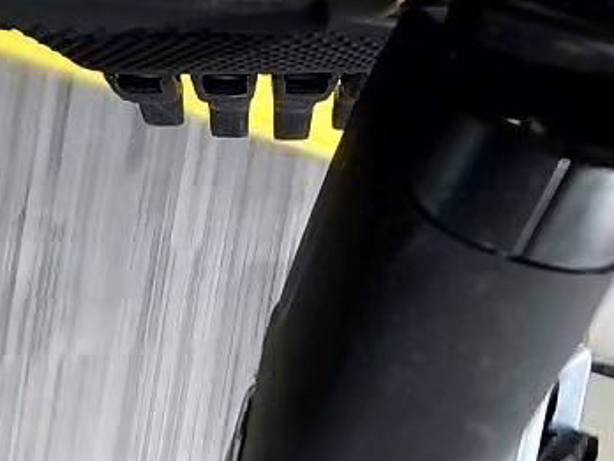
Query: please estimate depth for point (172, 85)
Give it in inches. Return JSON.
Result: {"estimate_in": 6}
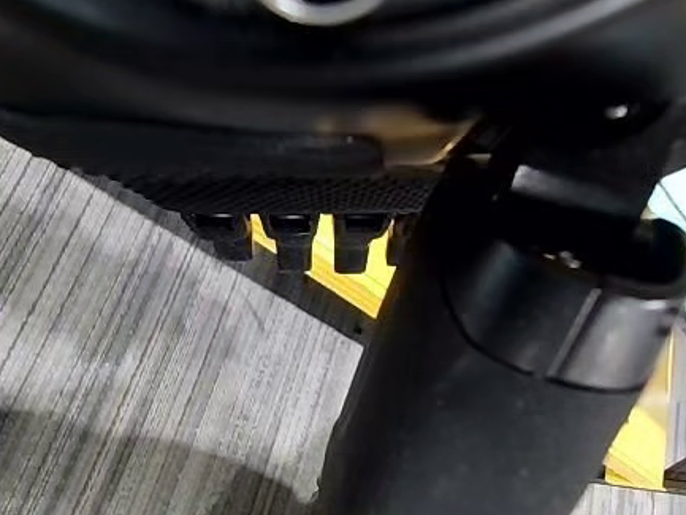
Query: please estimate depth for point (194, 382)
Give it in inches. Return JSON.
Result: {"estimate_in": 22}
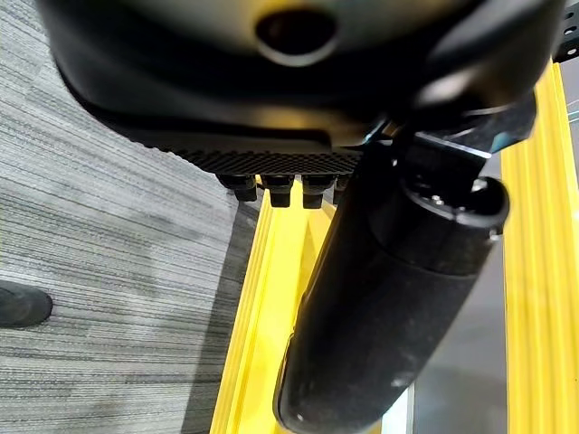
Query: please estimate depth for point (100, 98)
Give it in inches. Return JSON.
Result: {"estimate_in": 2}
